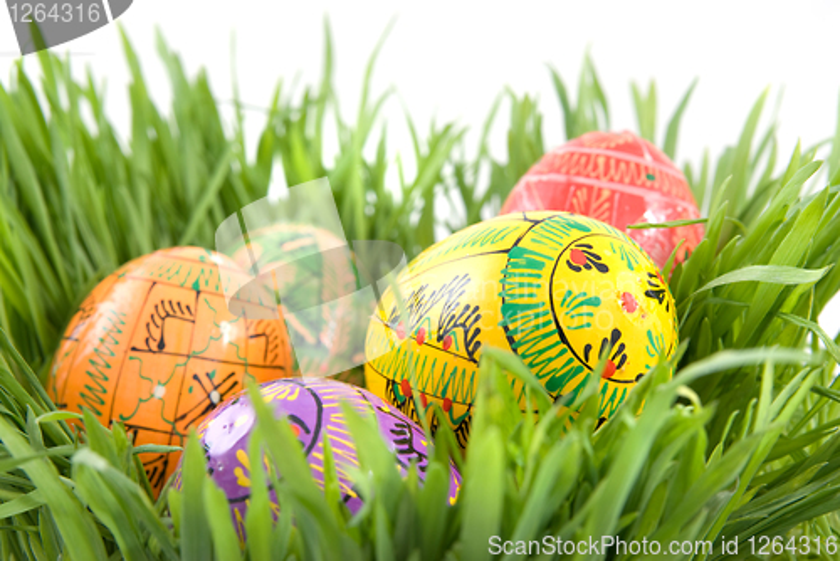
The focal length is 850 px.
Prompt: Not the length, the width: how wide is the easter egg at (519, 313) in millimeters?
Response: 39 mm

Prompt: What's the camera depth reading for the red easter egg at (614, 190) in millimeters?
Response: 194 mm

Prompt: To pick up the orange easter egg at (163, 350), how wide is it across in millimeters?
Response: 45 mm

